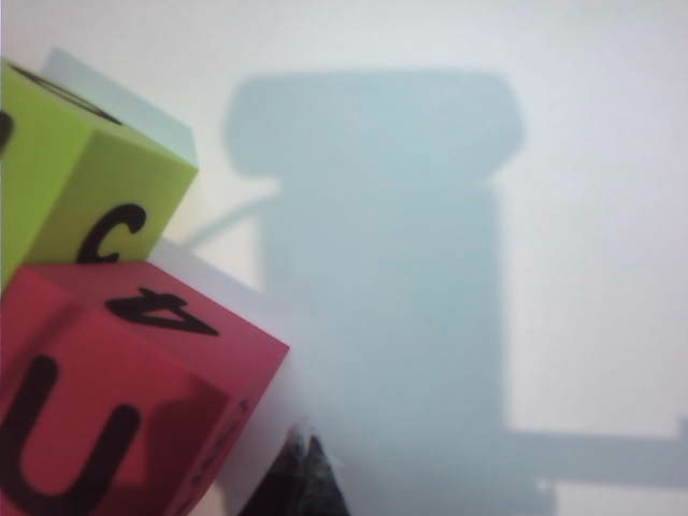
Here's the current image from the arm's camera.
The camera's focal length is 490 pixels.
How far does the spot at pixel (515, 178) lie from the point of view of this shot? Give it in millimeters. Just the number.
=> 136
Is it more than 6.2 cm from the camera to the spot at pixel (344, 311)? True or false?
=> true
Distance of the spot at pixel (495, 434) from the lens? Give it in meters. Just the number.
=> 0.14
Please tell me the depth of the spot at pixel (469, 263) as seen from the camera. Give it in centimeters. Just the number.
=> 14
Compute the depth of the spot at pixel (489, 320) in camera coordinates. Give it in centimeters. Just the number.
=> 14
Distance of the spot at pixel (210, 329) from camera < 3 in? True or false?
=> false
